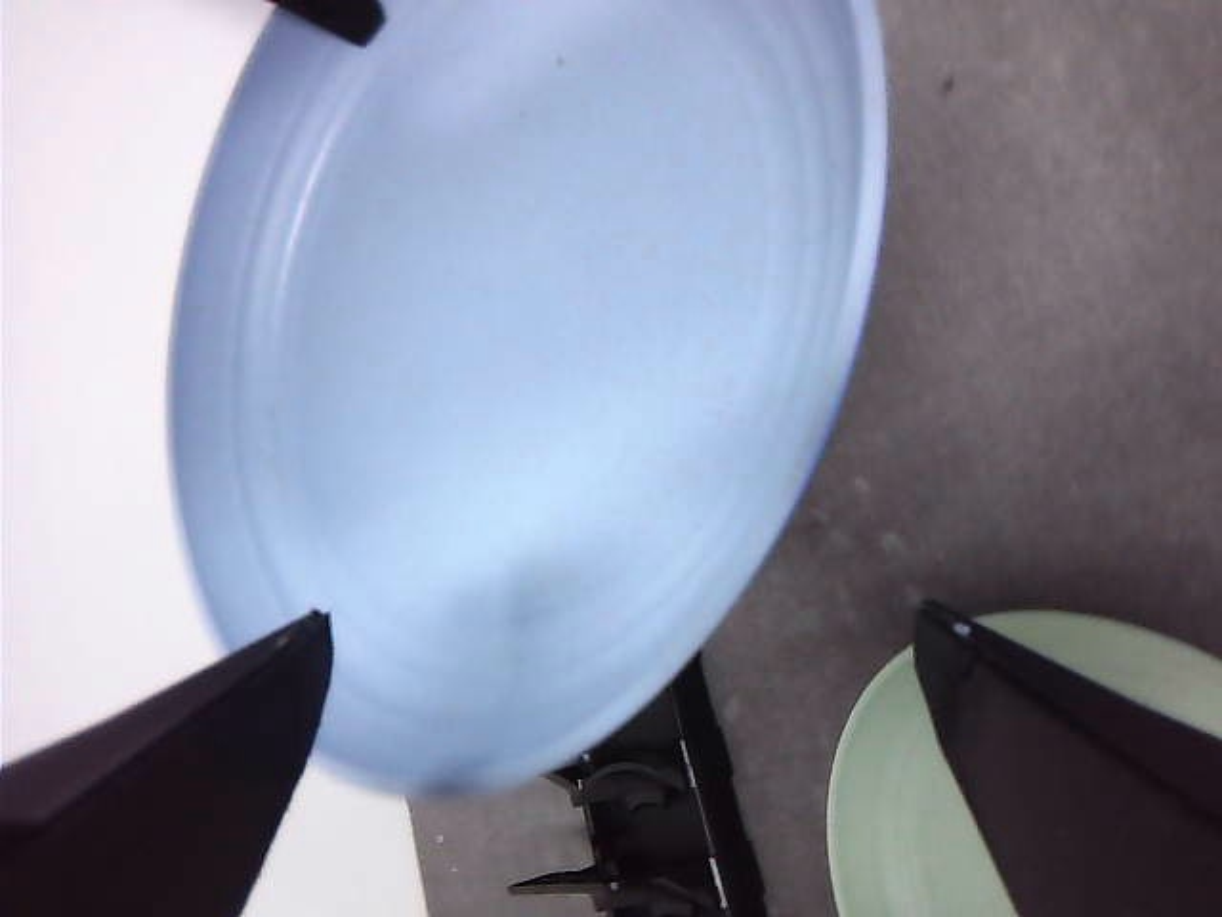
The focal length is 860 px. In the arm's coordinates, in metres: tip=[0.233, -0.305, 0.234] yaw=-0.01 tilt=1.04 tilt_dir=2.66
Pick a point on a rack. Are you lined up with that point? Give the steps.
Rack: pixel (640, 841)
Going straight down, the gripper lands at: (700, 627)
Error right in the picture ≈ -0.278 m
Error up in the picture ≈ -0.162 m
Picture right, in the arm's axes = (cos(yaw), sin(yaw)) = (cos(-0.01), sin(-0.01)) = (1.000, -0.010)
Picture up, in the arm's axes = (-sin(yaw), cos(yaw)) = (0.010, 1.000)
Move = error right · picture right + error up · picture up = -0.278 · (1.000, -0.010) + (-0.162) · (0.010, 1.000) = (-0.280, -0.159) m
New position = tip + move = (0.233, -0.305) + (-0.280, -0.159) = (-0.047, -0.464) m
Length of the move = √((-0.280)² + (-0.159)²) = 0.322 m
Lined up (within 0.02 m)? 0.322 ≥ 0.02, so no
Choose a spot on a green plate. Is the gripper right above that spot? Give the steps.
Green plate: pixel (888, 822)
Going straight down, the gripper lands at: (700, 627)
Error right in the picture ≈ -0.126 m (measured parallel to the ground, though from here the point appears right of the landing spot)
Error up in the picture ≈ -0.108 m
Picture right, in the arm's axes = (cos(yaw), sin(yaw)) = (cos(-0.01), sin(-0.01)) = (1.000, -0.010)
Picture up, in the arm's axes = (-sin(yaw), cos(yaw)) = (0.010, 1.000)
Move = error right · picture right + error up · picture up = -0.126 · (1.000, -0.010) + (-0.108) · (0.010, 1.000) = (-0.127, -0.107) m
New position = tip + move = (0.233, -0.305) + (-0.127, -0.107) = (0.106, -0.412) m
Length of the move = √((-0.127)² + (-0.107)²) = 0.166 m
Lined up (within 0.02 m)? 0.166 ≥ 0.02, so no
